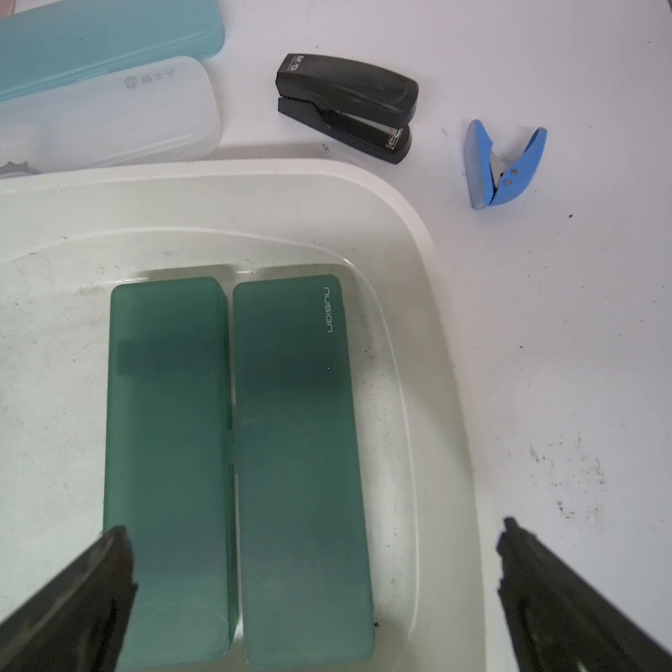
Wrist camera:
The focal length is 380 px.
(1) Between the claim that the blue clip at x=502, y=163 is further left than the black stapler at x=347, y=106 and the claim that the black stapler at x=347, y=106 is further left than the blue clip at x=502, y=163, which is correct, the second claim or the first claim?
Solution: the second claim
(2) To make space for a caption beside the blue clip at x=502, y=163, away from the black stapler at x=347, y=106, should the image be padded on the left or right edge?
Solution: right
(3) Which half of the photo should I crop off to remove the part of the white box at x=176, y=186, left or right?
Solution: left
